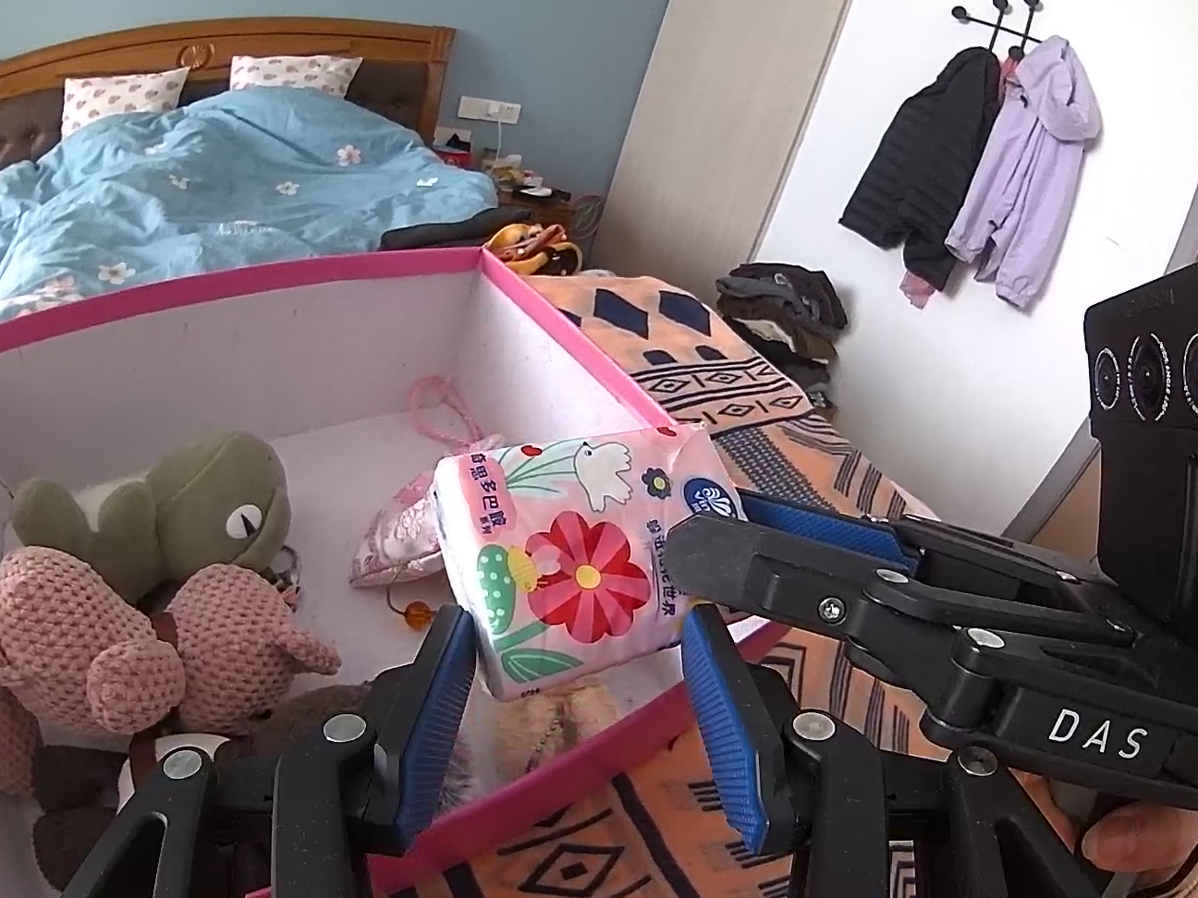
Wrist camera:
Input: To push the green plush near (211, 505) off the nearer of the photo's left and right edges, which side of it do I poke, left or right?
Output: right
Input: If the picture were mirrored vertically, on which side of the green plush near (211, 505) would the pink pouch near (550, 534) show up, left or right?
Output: right
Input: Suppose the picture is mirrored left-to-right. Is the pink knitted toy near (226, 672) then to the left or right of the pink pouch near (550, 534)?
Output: right
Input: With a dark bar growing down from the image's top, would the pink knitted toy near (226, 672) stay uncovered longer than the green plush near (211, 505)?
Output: yes
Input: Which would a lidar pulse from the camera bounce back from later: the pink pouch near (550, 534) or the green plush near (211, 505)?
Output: the green plush
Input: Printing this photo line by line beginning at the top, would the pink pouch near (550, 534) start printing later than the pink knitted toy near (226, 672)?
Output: no
